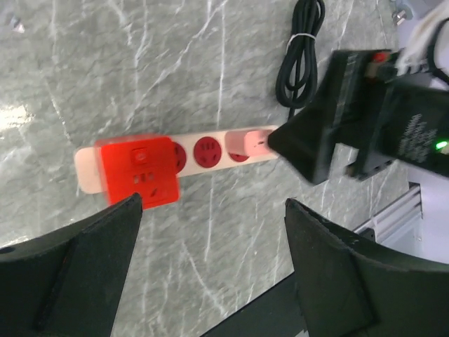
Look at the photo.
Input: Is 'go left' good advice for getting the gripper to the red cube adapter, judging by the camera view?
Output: Yes.
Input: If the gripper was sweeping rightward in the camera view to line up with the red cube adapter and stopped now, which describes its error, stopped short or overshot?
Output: Overshot.
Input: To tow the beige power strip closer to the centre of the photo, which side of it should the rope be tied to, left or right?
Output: Right.
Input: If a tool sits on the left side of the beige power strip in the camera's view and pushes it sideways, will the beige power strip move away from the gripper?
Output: No.
